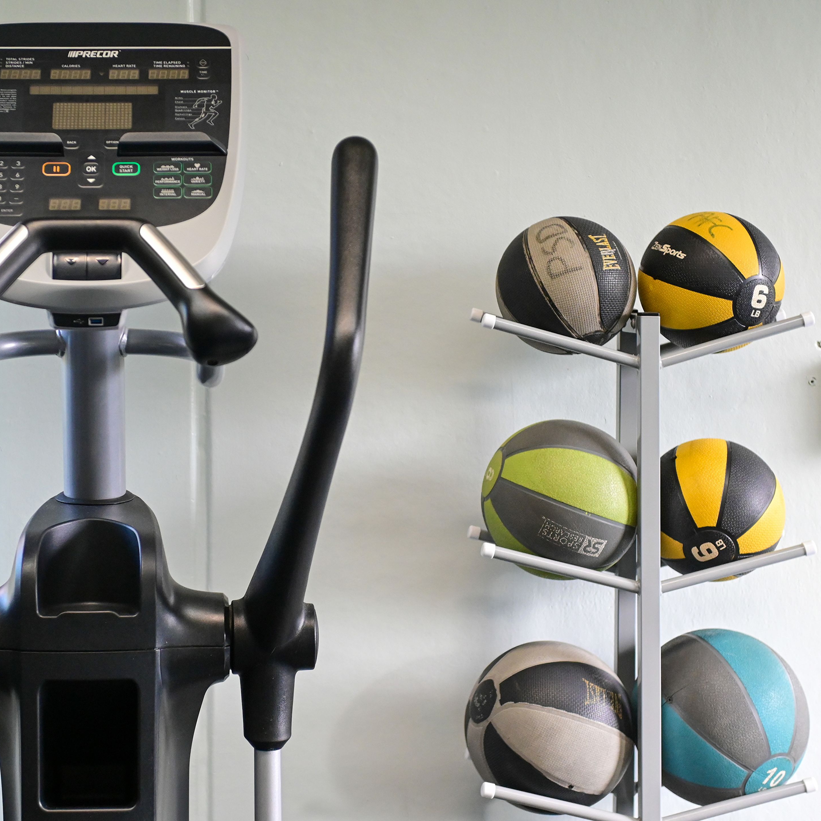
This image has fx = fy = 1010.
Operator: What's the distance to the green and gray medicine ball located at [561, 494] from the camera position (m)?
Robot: About 1.458 m
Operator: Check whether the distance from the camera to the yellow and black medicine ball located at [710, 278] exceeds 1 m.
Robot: Yes
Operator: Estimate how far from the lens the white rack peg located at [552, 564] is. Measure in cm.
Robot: About 148.0 cm
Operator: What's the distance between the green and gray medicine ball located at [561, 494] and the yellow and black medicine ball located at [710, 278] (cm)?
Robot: About 38.7 cm
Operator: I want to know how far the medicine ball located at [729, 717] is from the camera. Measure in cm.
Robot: About 144.8 cm
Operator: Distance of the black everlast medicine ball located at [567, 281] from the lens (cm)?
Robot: About 148.1 cm
